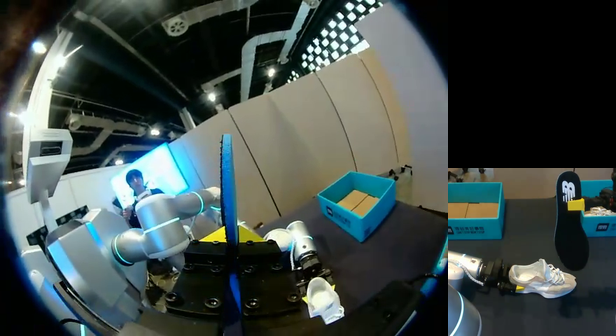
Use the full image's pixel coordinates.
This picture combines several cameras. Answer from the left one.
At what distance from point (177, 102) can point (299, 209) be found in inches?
212.04

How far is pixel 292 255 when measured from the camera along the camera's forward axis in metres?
0.485

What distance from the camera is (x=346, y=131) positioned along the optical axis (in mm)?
1619

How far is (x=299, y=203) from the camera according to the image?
6.594 feet

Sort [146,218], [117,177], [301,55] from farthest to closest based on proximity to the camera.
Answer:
[301,55]
[117,177]
[146,218]

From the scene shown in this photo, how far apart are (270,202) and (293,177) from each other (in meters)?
0.480

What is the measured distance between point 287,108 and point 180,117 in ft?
15.727

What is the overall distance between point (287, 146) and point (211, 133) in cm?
106.3

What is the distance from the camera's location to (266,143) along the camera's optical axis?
75.32 inches

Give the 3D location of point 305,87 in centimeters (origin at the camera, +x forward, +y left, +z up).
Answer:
(165.7, -100.0, 118.8)

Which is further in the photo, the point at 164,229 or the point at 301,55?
the point at 301,55

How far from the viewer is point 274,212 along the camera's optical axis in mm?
2039

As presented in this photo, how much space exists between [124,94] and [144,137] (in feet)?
7.824

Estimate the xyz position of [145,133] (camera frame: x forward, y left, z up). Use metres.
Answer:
(4.836, 3.403, 1.500)

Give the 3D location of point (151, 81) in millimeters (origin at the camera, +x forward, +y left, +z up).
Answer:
(3178, 2382, 2620)

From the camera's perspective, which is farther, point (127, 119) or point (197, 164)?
point (127, 119)

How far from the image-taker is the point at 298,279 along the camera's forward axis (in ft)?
1.320

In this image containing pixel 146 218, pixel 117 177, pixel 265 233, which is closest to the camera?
pixel 146 218

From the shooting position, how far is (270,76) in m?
4.533

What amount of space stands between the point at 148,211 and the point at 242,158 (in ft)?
5.482

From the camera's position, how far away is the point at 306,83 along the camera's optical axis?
1626mm

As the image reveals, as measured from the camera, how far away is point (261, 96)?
1.850 metres
